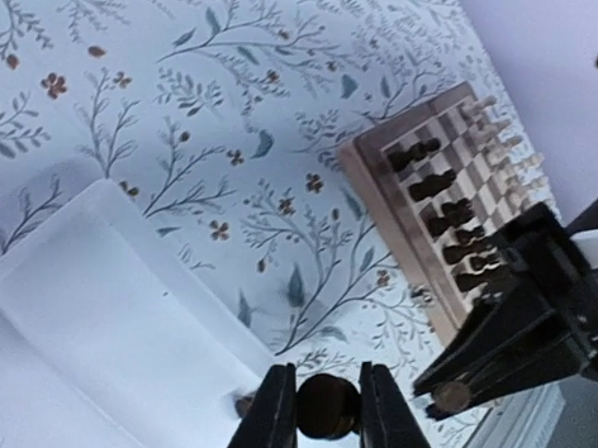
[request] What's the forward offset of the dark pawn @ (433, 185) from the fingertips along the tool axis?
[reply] 25.2 cm
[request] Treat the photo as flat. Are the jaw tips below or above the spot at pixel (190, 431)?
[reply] above
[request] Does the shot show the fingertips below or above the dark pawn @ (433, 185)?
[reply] below
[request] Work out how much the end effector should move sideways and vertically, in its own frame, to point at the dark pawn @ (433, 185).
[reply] right by 8.9 cm, down by 8.3 cm
